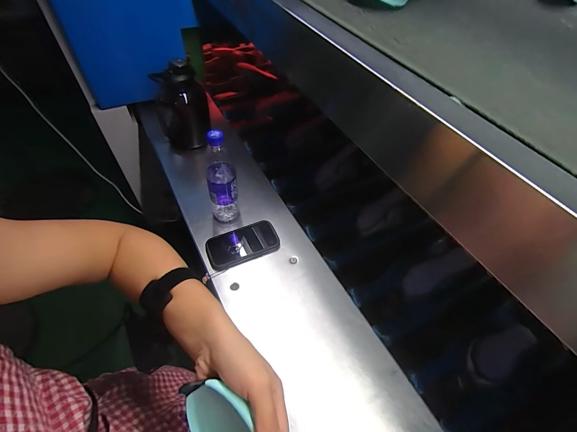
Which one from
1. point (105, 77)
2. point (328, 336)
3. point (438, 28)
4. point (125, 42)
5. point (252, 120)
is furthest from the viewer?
point (105, 77)

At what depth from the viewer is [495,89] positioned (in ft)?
1.084

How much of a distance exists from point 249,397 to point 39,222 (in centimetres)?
25.5

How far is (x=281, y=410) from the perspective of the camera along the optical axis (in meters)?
0.263

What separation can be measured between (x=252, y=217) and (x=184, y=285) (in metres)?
0.403

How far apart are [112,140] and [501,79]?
117.2 cm

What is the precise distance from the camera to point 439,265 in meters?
0.666

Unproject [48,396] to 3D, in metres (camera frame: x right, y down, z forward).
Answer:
(-0.247, 0.187, 0.300)

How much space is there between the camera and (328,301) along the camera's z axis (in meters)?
0.596

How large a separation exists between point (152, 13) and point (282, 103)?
554mm

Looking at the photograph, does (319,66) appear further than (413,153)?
Yes

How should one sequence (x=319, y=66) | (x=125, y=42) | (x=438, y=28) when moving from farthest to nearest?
(x=125, y=42), (x=319, y=66), (x=438, y=28)

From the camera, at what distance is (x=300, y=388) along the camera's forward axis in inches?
19.72

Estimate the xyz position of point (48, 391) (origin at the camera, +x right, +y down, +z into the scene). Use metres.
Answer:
(-0.250, 0.183, 0.303)

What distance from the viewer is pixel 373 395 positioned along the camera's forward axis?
0.493m

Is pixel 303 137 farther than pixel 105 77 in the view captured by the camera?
No

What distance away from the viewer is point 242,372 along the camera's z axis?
0.242 meters

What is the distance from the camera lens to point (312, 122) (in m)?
1.007

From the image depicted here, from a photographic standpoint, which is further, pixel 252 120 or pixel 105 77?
pixel 105 77

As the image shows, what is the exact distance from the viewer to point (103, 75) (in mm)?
1424

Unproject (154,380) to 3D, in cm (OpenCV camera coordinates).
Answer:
(-21.2, 25.9, 45.8)

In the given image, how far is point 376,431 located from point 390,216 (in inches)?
18.94

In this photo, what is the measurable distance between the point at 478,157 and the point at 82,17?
4.951 ft
